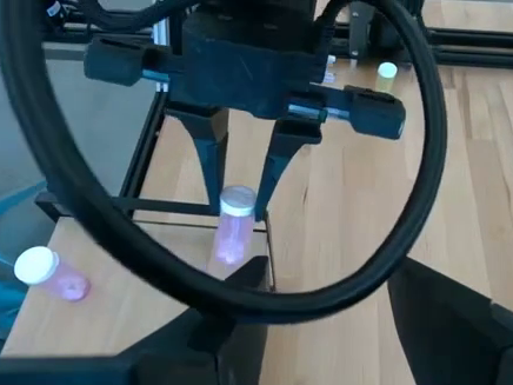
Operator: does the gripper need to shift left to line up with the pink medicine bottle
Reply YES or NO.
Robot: YES.
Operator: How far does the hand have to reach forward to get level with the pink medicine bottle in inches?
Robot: 6.1 inches.
